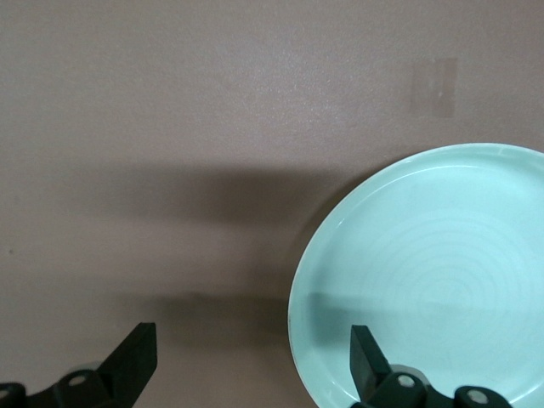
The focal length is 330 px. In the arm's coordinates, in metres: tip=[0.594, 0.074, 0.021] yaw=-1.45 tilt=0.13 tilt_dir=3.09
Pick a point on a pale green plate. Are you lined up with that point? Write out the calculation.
Pale green plate: pixel (427, 257)
Spot straight below the gripper: (258, 303)
Gap right in the image ≈ 0.096 m
Gap up in the image ≈ 0.028 m
Image right, in the arm's axes = (cos(yaw), sin(yaw)) = (cos(-1.45), sin(-1.45)) = (0.121, -0.993)
Image up, in the arm's axes = (-sin(yaw), cos(yaw)) = (0.993, 0.121)
Move = gap right × image right + gap up × image up = 0.096 × (0.121, -0.993) + 0.028 × (0.993, 0.121) = (0.039, -0.092) m
Goal = tip + move = (0.594, 0.074) + (0.039, -0.092) = (0.633, -0.018) m
Distance to move = √(0.039² + (-0.092)²) = 0.100 m
Lined up (within 0.02 m)? 0.100 ≥ 0.02, so no
